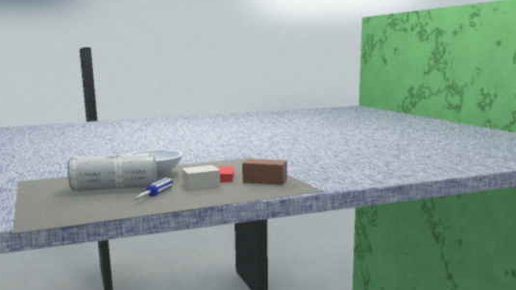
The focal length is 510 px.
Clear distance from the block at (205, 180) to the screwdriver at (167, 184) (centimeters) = 2.1
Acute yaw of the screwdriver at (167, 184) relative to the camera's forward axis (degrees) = 21
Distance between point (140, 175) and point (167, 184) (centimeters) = 4.6
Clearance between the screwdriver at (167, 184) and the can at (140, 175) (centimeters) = 1.1
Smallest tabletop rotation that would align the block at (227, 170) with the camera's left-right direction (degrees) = 89
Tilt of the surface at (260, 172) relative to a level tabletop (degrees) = 90
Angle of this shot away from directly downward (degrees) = 80
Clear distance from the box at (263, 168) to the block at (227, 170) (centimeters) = 1.7
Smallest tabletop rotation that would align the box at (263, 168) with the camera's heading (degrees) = 75
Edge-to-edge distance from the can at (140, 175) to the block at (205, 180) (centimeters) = 4.2
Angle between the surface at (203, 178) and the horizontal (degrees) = 90
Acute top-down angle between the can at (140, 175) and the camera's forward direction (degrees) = 80
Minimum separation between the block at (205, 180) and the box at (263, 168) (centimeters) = 4.0
